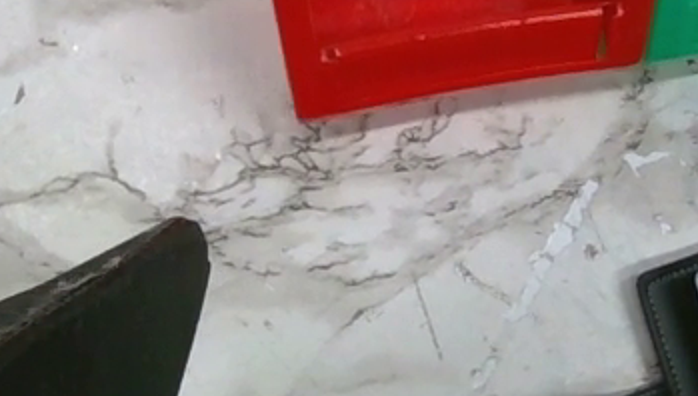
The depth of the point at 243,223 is 12 inches.
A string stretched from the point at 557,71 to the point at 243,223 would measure 5 inches.
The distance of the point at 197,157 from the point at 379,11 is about 3 inches.
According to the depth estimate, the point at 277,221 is 12 inches from the camera.
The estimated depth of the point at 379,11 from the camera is 12 inches.
